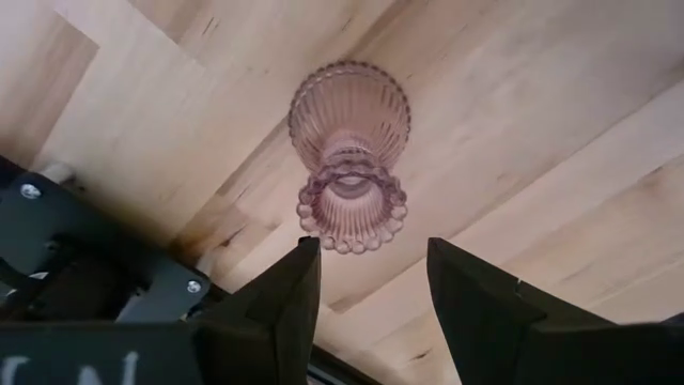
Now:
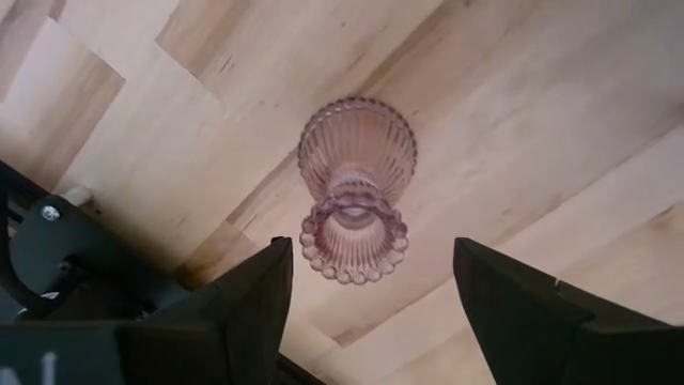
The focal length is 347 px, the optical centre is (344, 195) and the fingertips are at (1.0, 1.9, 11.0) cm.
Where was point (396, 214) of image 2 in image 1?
[395, 182]
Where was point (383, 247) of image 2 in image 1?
[381, 216]
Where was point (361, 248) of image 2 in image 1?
[359, 217]
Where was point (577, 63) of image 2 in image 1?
[576, 20]
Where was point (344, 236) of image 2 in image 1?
[341, 206]
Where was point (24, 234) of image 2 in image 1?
[4, 215]
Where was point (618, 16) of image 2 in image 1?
out of view
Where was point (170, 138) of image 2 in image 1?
[153, 108]
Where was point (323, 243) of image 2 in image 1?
[320, 213]
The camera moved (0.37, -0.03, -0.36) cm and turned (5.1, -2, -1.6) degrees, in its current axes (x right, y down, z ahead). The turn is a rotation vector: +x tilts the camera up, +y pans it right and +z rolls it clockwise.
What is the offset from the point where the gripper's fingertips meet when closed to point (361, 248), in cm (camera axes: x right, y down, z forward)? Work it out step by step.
Same point in image 1: (359, 217)
Lens distortion: small
Without the rotation = (359, 217) rotated by (-5.1, 2, 1.6) degrees = (370, 249)
Parallax in x = 370 - 361 = 9 px, too small to triangulate
Depth by eye ~ 13.4 cm
Right of the camera = (x - centre x) * depth / focal length = (361 - 344) * 13.4 / 347 = 0.7 cm
Down from the camera = (y - centre y) * depth / focal length = (248 - 195) * 13.4 / 347 = 2.0 cm
From the fingertips = (right, down, depth) - fingertips = (0.7, 2.0, 13.4) - (1.0, 1.9, 11.0) = (-0.3, 0.1, 2.4) cm
Between the fingers? no
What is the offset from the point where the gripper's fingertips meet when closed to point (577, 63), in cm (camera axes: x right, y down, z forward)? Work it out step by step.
Same point in image 1: (576, 20)
Lens distortion: small
Without the rotation = (576, 20) rotated by (-5.1, 2, 1.6) degrees = (589, 60)
Parallax in x = 589 - 577 = 12 px
Pixels from centre = 589 - 344 = 245 px
Depth = (focal length * move right - pixels from centre * move ahead) / parallax = (347 * 0.37 - 245 * (-0.36)) / 12 = (128.39 - (-88.2)) / 12 = 216.59 / 12 = 18.0 cm
Right of the camera = (x - centre x) * depth / focal length = (577 - 344) * 18.0 / 347 = 12.1 cm
Down from the camera = (y - centre y) * depth / focal length = (63 - 195) * 18.0 / 347 = -6.8 cm
From the fingertips = (right, down, depth) - fingertips = (12.1, -6.8, 18.0) - (1.0, 1.9, 11.0) = (11.1, -8.7, 7.0) cm
Between the fingers? no
